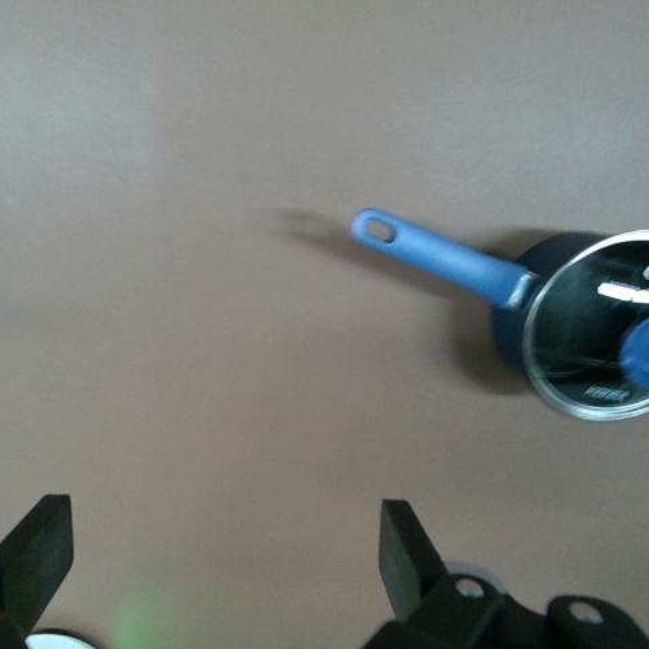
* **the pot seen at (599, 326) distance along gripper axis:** 11.3 in
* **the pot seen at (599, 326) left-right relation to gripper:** right
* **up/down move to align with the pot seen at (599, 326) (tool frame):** 1.6 in up
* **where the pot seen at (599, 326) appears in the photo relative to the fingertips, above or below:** above
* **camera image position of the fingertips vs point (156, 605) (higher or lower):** higher
